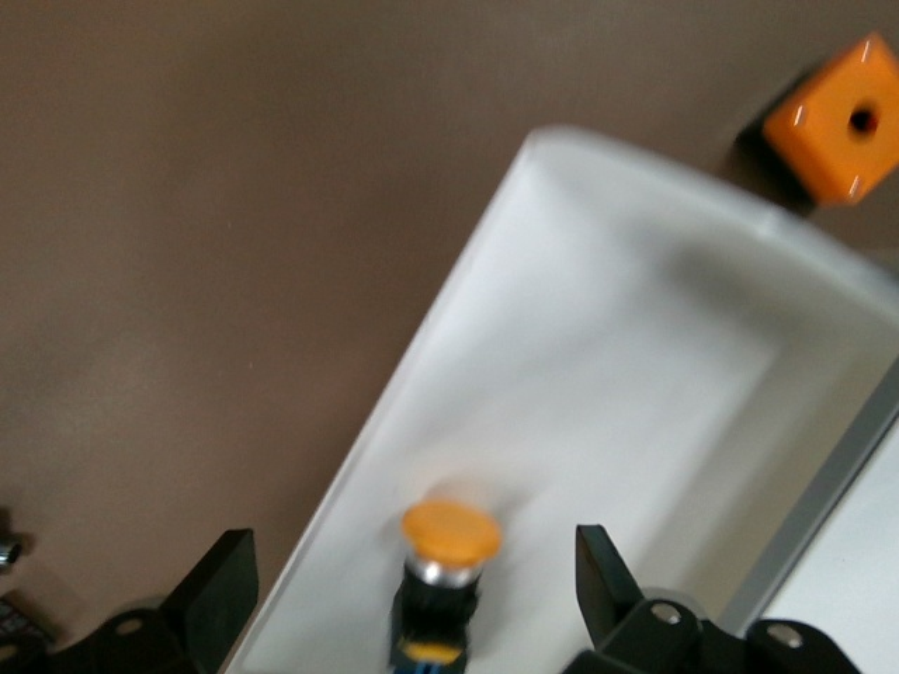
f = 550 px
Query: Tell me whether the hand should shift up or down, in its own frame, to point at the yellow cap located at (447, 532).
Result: down
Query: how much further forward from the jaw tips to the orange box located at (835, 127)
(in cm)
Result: 21.8 cm
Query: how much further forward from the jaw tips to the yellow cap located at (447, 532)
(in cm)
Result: 15.9 cm
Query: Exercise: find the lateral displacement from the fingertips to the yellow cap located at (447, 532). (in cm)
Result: 0.9 cm right
